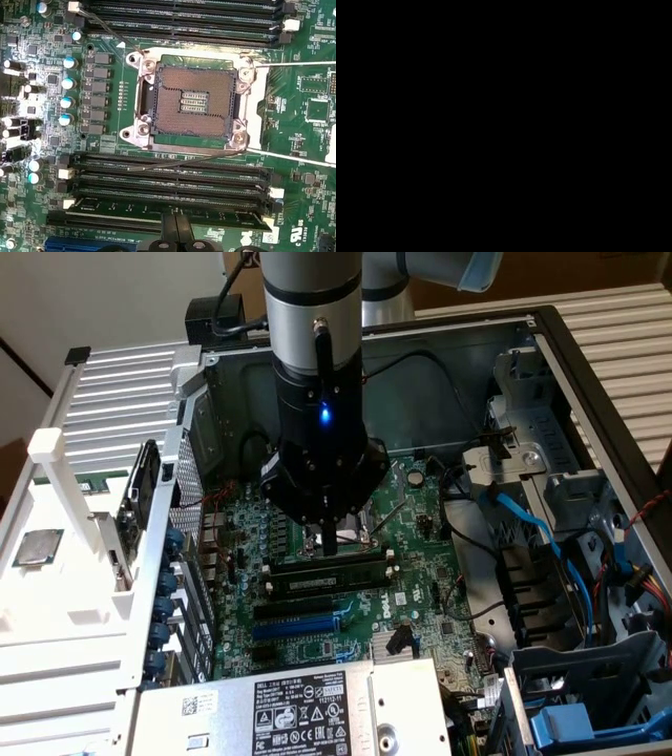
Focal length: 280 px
distance from the green motherboard at (311, 109) to the square open processor socket at (188, 98)?
Answer: 9.1 centimeters or so.
From this vantage point, how far off is the green motherboard at (311, 109)?
Answer: The camera is 21.2 centimeters from the green motherboard at (311, 109).
How far off is the spot at pixel (330, 242) from the spot at pixel (280, 169)?
Answer: About 6.7 centimeters.
From this vantage point, how far off is the square open processor socket at (188, 98)?
Answer: 21.0 centimeters or so.
I want to know how far the spot at pixel (330, 242) is from the camera.
Answer: About 21.8 centimeters.
Can you tell how far the spot at pixel (280, 169) is from the camera?
Answer: Looks like 21.5 centimeters.
